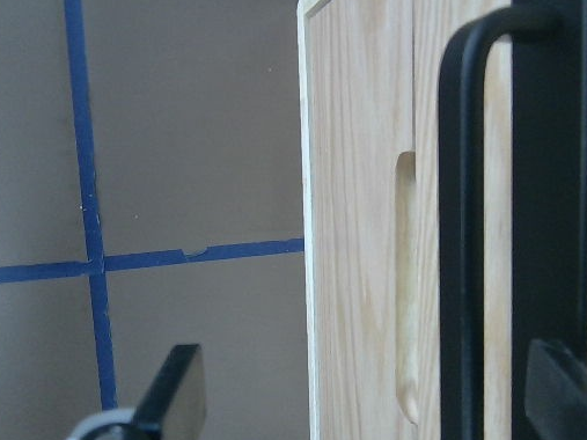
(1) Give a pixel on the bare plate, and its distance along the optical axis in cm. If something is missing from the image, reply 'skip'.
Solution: skip
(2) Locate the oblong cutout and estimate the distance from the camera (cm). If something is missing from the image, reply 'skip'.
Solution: (405, 288), 24.7 cm
